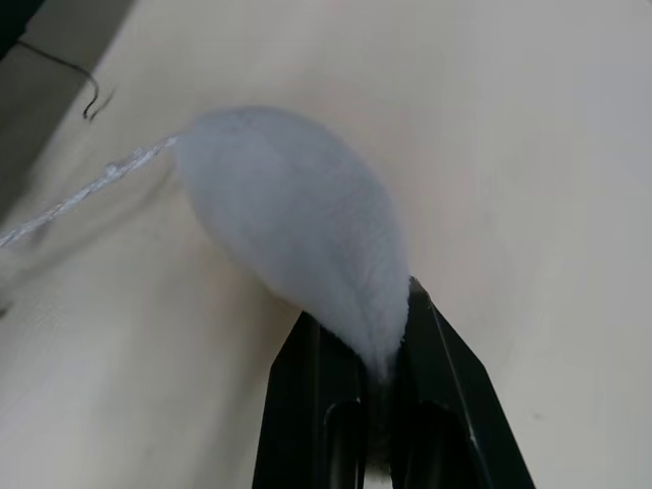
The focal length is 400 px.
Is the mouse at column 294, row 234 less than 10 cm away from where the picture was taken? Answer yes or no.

yes

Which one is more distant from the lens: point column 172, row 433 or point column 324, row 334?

Point column 172, row 433 is further away.

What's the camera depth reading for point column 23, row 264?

Depth: 9.0 cm.

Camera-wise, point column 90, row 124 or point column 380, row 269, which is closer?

Closer: point column 380, row 269

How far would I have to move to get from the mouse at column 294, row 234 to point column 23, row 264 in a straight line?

Just about 6.5 cm.

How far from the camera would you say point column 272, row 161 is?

Close to 8.0 cm.

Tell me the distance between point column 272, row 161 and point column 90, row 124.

The distance is about 4.9 cm.

